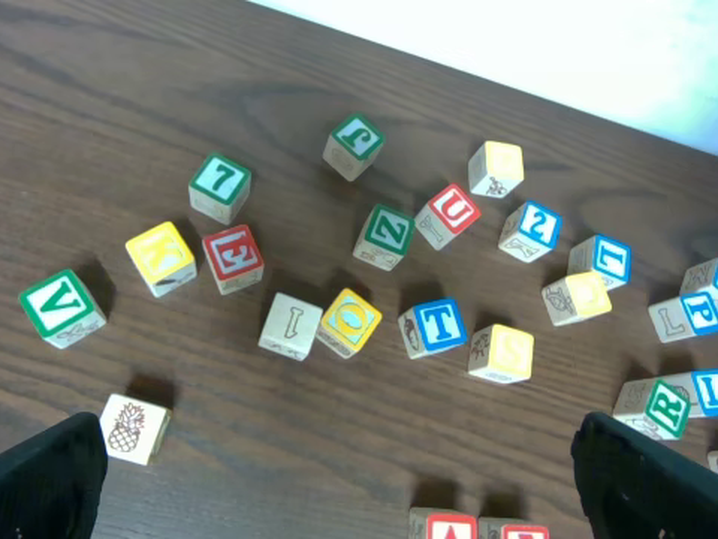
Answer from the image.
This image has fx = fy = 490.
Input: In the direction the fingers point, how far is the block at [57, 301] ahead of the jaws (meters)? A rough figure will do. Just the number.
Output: 0.16
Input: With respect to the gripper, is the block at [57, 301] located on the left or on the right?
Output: left
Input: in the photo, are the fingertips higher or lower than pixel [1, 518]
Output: higher
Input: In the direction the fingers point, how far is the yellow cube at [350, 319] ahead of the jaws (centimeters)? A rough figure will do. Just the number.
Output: 18
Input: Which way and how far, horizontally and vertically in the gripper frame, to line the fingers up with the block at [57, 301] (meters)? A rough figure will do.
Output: 0.15 to the left, 0.06 down
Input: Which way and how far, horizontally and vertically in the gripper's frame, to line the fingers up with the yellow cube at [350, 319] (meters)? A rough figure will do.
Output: 0.01 to the right, 0.09 down
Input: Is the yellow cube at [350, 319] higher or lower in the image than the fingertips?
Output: higher
